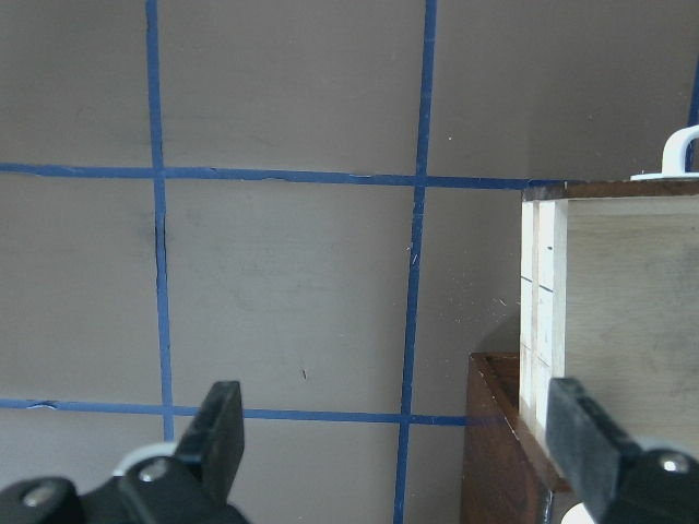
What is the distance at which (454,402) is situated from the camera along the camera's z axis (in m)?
0.507

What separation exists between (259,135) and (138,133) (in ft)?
0.358

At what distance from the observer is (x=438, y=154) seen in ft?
1.509

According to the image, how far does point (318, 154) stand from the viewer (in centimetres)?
46.1

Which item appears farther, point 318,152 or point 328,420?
point 328,420

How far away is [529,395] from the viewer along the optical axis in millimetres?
363

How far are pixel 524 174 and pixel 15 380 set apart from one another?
1.745 feet

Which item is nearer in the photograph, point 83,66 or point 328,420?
point 83,66

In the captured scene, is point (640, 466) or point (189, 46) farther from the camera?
point (189, 46)

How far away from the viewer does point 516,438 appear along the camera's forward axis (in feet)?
1.156

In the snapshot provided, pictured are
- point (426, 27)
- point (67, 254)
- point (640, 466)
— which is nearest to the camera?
point (640, 466)

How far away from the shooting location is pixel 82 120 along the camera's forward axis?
1.496 feet

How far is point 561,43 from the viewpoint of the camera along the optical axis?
0.440 m

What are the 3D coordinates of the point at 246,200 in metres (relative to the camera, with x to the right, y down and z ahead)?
(-0.103, -0.055, 0.469)

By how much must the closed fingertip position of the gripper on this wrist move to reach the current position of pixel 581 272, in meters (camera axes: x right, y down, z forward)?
(0.146, -0.030, 0.200)

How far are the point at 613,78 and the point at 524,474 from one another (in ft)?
1.115

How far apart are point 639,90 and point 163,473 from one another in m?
0.489

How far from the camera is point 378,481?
1.725ft

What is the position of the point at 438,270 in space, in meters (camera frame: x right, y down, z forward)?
(0.075, 0.009, 0.481)

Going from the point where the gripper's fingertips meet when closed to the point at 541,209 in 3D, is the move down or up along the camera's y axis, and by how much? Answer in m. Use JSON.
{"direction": "up", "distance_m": 0.072}

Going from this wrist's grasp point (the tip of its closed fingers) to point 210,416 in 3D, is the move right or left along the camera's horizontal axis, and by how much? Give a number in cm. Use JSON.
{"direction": "left", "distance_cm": 4.7}

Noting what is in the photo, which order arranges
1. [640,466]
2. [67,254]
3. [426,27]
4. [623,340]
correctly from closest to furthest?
1. [640,466]
2. [623,340]
3. [426,27]
4. [67,254]

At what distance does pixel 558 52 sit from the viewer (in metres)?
0.442

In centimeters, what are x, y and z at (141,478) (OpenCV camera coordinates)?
(-4.0, 4.1, 9.5)

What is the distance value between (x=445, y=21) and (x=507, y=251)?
0.693 feet

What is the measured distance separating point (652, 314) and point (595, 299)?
4.2 centimetres

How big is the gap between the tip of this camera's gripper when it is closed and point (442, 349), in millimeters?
348
